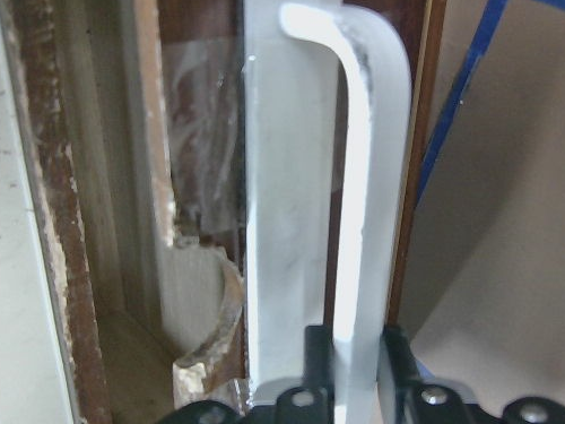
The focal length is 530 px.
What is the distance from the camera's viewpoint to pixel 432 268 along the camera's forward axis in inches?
12.49

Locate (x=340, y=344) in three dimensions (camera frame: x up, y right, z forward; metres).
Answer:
(-0.035, 0.015, 0.139)

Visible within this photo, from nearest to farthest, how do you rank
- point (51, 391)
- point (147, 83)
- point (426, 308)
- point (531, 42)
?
1. point (147, 83)
2. point (51, 391)
3. point (531, 42)
4. point (426, 308)

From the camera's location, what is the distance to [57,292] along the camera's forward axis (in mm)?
191

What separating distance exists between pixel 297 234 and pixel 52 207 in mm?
85

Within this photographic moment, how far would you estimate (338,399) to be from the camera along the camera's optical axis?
0.14 m

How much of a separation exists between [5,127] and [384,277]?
124 mm

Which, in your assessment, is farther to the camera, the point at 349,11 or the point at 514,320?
the point at 514,320

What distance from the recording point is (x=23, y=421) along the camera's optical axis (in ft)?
0.68

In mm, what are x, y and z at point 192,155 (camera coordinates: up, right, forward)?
(13, -21, 129)

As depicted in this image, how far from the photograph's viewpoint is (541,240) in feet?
0.84

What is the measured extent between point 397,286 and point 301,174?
21.1 cm

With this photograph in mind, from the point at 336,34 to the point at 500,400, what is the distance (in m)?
0.27

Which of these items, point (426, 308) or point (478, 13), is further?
point (426, 308)

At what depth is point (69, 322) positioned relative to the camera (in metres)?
0.20

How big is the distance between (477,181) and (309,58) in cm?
17.7

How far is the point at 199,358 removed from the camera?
0.17 m

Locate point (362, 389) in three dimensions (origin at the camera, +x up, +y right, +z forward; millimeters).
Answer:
(-49, 22, 145)

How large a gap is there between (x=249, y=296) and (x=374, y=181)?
0.178 ft

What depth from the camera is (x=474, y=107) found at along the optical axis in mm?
269

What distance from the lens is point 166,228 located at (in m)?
0.13

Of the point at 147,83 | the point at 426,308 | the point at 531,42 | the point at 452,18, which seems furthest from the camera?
the point at 426,308

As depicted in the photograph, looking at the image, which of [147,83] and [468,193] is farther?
[468,193]
